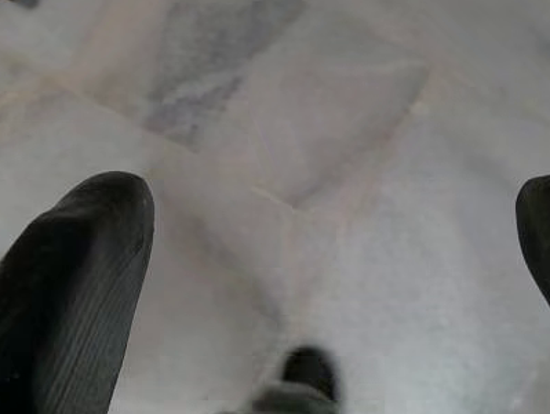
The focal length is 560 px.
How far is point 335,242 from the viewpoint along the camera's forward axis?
676 mm

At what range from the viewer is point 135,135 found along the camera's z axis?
2.332ft

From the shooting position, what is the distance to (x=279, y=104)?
2.308ft

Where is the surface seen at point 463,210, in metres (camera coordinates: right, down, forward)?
(0.223, 0.003, 0.671)

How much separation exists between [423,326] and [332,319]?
0.337ft

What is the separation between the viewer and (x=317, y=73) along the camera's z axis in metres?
0.706

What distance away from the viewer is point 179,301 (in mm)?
678

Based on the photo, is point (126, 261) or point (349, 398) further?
point (349, 398)

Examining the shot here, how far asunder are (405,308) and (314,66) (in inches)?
12.37

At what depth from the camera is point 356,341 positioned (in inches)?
25.97

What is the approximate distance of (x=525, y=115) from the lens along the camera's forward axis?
26.81 inches

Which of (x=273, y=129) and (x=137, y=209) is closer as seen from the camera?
(x=137, y=209)

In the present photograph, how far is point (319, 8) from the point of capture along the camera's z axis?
28.30 inches

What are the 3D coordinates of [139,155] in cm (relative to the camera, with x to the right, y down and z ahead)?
(-17.3, -6.6, 70.7)

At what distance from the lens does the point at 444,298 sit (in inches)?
25.98

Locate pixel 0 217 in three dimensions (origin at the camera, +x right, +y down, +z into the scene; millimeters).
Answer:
(-355, 14, 710)

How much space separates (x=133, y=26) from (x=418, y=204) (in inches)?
17.41

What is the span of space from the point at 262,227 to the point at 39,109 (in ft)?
1.120

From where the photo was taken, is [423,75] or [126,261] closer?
[126,261]

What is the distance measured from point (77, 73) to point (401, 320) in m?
0.519

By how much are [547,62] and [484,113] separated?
4.16 inches
